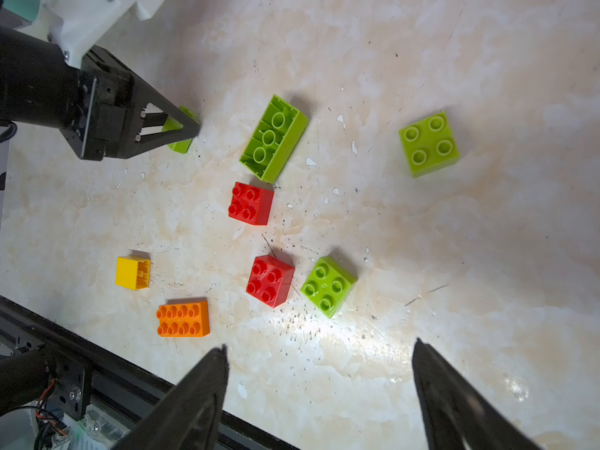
Operator: Nearer to camera: the yellow brick @ 132,266, or the narrow lime-green brick @ 282,124?
A: the yellow brick
B: the narrow lime-green brick
Robot: B: the narrow lime-green brick
Operator: Tell me how long the narrow lime-green brick @ 282,124 is, end to end.
A: 7 centimetres
B: 4 centimetres
Robot: A: 7 centimetres
Operator: Can you estimate how wide the yellow brick @ 132,266 actually is? No need to be exact.
Robot: 4 centimetres
Operator: How wide is the narrow lime-green brick @ 282,124 where the fingers would close on it?
A: 2 centimetres
B: 4 centimetres
C: 1 centimetre
Robot: B: 4 centimetres
Operator: What's the length of the vector from the narrow lime-green brick @ 282,124 to the yellow brick @ 132,266?
A: 24 centimetres
B: 13 centimetres
Robot: A: 24 centimetres
Operator: Edge to edge, how wide is the lime green brick @ 327,286?
A: 2 centimetres
B: 3 centimetres
Robot: B: 3 centimetres
